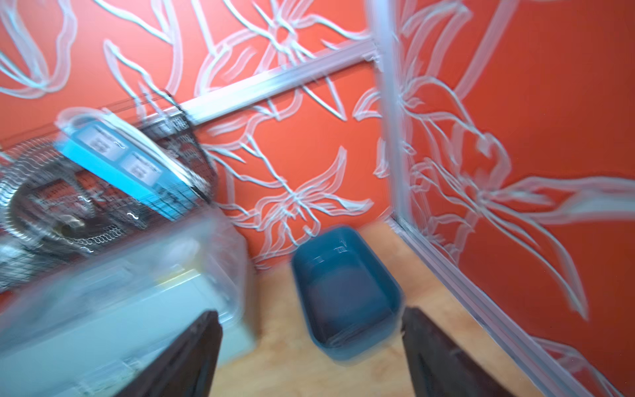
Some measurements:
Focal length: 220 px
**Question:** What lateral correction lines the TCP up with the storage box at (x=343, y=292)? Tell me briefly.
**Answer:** Looks like 0.064m right.

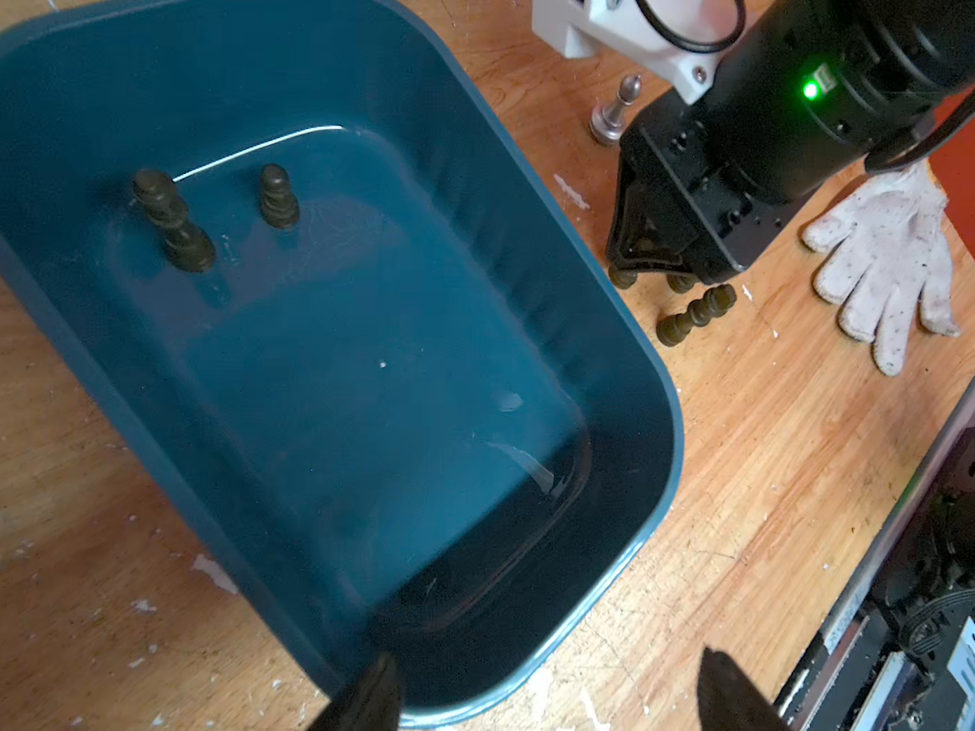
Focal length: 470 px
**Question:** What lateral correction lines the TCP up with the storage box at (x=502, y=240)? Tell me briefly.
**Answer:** Looks like 0.019m left.

